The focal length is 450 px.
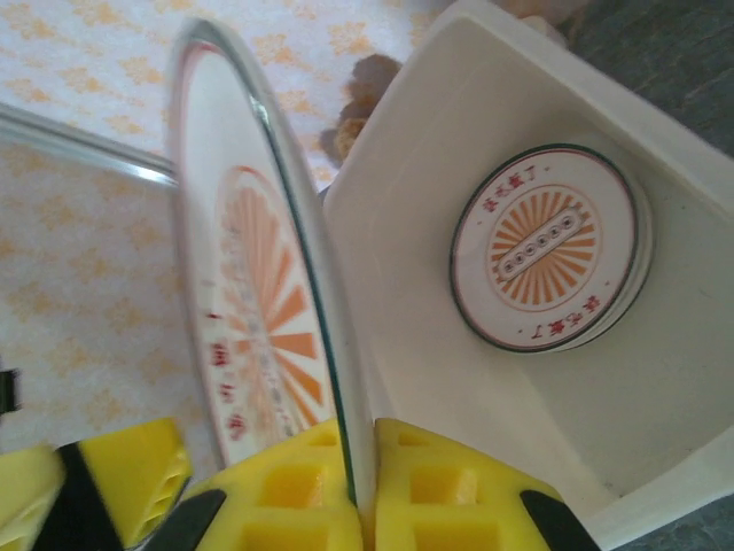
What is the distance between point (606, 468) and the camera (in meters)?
0.336

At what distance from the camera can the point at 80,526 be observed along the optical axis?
21.0 centimetres

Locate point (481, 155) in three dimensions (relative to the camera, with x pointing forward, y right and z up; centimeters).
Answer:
(41.7, 10.2, 10.8)

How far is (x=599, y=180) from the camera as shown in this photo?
1.116 ft

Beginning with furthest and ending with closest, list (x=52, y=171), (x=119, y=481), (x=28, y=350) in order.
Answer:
(x=52, y=171) → (x=28, y=350) → (x=119, y=481)

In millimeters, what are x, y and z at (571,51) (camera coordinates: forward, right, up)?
(449, 202, 223)

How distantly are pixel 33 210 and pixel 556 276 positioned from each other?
736 millimetres

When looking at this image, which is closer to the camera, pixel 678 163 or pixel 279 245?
pixel 279 245

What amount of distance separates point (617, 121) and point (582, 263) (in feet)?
0.554

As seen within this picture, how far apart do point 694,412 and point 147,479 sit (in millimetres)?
335

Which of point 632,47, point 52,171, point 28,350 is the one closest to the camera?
point 632,47

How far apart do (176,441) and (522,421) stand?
272 millimetres

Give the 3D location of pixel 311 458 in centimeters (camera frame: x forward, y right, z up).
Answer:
(7.3, -1.0, -3.0)

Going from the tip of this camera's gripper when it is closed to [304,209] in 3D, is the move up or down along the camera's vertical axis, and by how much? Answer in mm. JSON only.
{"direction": "up", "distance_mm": 44}

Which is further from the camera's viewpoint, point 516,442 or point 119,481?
point 516,442

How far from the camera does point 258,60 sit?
55.0 cm

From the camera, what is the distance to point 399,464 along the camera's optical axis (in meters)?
0.071

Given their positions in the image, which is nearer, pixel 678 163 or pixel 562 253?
pixel 678 163

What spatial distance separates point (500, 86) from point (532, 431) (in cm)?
28.4

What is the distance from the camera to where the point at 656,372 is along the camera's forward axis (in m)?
0.322

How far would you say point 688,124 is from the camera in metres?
0.343

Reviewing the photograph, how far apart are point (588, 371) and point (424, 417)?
15.2cm

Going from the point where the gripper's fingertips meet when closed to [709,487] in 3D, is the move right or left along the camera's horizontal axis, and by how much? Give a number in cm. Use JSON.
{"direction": "right", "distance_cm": 10.9}

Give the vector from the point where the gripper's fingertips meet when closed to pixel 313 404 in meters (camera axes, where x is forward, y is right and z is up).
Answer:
(0.026, -0.016, 0.000)

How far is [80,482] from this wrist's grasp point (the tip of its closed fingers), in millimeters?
197

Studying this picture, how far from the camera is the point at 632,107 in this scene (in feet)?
0.636

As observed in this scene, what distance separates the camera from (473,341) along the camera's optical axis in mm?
406
